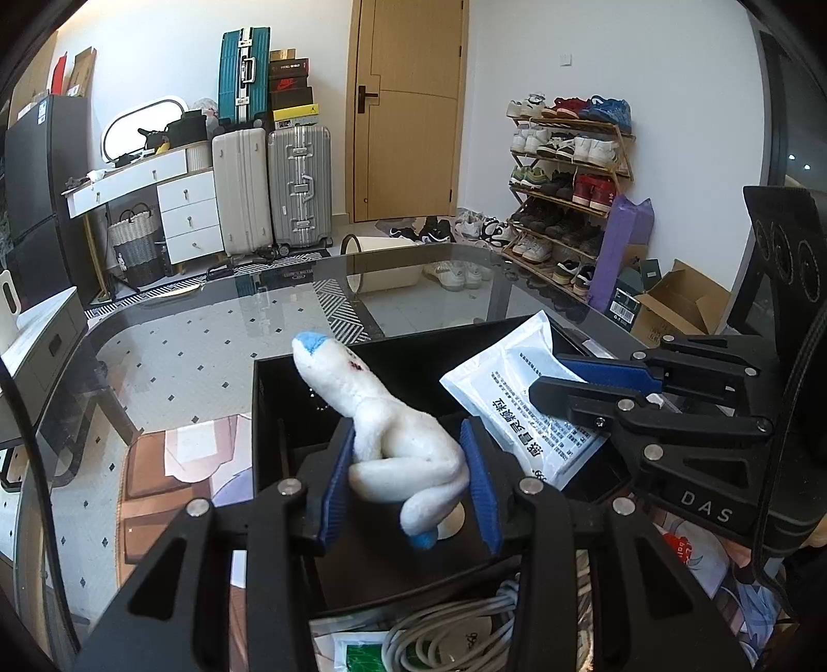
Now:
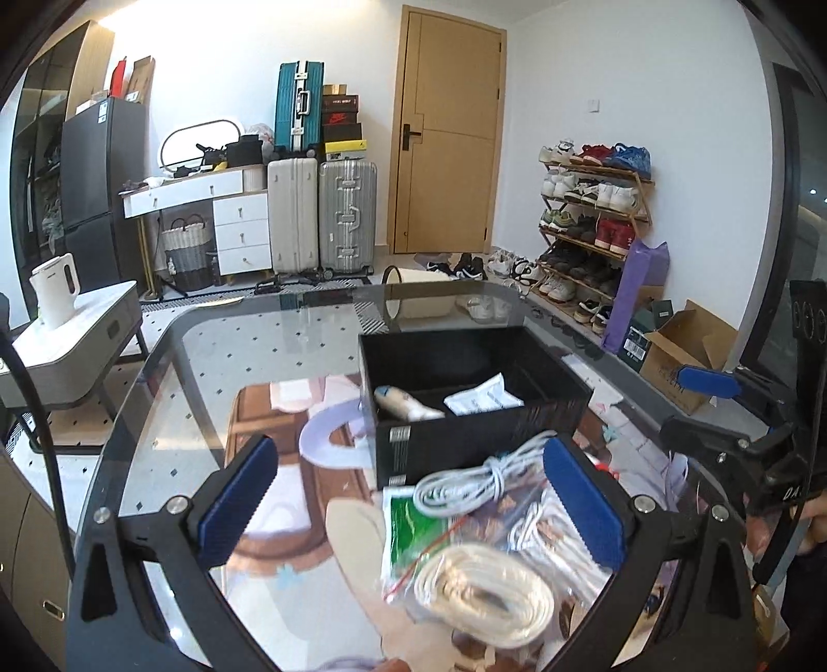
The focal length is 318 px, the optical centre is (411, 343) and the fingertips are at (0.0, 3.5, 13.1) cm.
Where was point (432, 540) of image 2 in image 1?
out of view
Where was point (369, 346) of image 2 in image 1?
[266, 377]
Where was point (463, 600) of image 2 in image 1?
out of view
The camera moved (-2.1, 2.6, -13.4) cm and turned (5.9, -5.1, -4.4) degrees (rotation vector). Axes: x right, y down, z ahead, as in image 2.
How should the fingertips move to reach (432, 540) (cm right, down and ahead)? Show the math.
Same point in image 1: out of view, so can't triangulate
Depth by eye: about 17.1 cm
Right of the camera: about 1.3 cm
Down from the camera: about 12.3 cm
From the fingertips = (right, down, depth) - fingertips = (1.3, 12.3, 17.1) - (0.0, 3.5, 13.1) = (1.3, 8.8, 4.0) cm
Would the fingertips close on that exact spot? no
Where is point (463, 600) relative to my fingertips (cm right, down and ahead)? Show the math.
Same point in image 1: out of view, so can't triangulate
Depth by eye: about 13.0 cm
Right of the camera: about 2.8 cm
Down from the camera: about 14.1 cm
From the fingertips = (right, down, depth) - fingertips = (2.8, 14.1, 13.0) - (0.0, 3.5, 13.1) = (2.8, 10.6, -0.1) cm
Would the fingertips close on that exact spot? no
